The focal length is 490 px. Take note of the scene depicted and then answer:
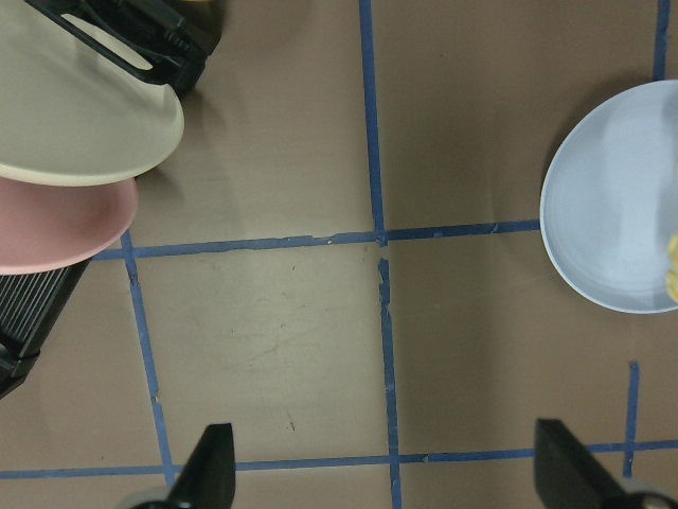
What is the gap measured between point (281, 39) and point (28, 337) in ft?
1.229

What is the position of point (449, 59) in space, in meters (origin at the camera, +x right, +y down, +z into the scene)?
(0.093, -0.169, 0.423)

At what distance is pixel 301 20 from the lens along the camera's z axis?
1.376ft

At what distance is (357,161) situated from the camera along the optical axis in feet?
1.464

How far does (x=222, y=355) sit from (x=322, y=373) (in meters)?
0.102

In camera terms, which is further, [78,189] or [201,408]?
[201,408]

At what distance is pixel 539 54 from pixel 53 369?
1.822ft

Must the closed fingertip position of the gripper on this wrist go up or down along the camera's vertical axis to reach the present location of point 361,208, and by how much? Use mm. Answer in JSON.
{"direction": "up", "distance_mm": 102}

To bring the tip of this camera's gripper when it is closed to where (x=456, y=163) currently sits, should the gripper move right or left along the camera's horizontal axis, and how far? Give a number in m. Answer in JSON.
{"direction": "right", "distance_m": 0.091}

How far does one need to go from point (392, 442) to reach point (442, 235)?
22.4 centimetres

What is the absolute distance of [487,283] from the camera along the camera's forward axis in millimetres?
470

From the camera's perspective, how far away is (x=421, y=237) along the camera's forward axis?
461mm

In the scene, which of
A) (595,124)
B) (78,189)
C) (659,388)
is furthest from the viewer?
(659,388)

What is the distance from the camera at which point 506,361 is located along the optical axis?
0.488 metres

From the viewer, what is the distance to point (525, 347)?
484 millimetres

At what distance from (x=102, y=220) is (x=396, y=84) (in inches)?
10.58

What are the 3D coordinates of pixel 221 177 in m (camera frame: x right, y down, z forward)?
(-0.111, -0.073, 0.454)

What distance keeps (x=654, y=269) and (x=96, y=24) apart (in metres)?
0.533

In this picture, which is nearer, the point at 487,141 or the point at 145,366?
the point at 487,141

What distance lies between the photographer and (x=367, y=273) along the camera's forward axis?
18.55 inches

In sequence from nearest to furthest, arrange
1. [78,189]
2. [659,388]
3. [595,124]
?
[78,189] → [595,124] → [659,388]

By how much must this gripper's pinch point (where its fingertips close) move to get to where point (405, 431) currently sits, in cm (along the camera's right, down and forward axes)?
(5.3, 12.4, 35.0)

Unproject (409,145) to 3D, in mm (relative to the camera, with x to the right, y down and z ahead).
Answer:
(61, -99, 442)

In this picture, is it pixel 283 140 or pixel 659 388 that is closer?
pixel 283 140

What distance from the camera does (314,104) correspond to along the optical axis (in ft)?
1.429

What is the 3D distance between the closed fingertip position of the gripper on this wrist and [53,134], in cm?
30.3

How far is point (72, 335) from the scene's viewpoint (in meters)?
0.496
